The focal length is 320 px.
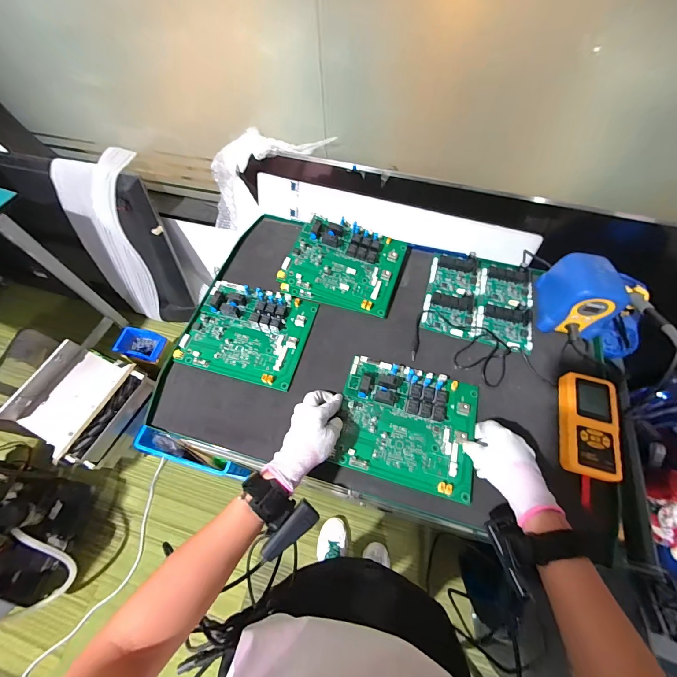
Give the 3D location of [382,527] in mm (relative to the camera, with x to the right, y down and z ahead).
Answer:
(157, 659, 1136)

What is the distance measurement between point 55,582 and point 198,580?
1209 mm

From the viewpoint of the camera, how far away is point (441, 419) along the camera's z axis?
0.480m

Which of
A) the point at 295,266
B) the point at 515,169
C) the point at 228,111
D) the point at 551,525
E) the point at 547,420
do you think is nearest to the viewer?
the point at 551,525

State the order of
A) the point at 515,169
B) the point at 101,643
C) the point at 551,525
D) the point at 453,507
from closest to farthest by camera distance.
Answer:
1. the point at 101,643
2. the point at 551,525
3. the point at 453,507
4. the point at 515,169

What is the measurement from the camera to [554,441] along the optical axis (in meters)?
0.472

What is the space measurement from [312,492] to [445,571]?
1.657 ft

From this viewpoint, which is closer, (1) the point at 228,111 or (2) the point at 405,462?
(2) the point at 405,462

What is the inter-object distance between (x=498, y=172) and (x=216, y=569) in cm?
142.7

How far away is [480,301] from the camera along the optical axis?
58.8 centimetres

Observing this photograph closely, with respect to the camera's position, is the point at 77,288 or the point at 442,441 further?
the point at 77,288

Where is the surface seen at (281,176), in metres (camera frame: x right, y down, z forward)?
(-0.172, -0.492, 0.963)

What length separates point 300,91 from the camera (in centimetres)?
145.7

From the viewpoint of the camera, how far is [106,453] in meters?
1.021

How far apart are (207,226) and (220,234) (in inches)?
2.66

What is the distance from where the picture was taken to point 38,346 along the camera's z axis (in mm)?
1195

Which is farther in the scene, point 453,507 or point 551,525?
point 453,507

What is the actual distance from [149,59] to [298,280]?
6.342 ft

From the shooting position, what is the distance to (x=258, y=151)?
35.69 inches

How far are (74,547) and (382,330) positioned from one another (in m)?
1.315

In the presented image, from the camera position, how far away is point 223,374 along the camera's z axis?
52.1cm

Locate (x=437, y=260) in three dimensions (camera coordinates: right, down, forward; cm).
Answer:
(19.4, -15.3, 62.2)

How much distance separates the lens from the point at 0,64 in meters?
1.032
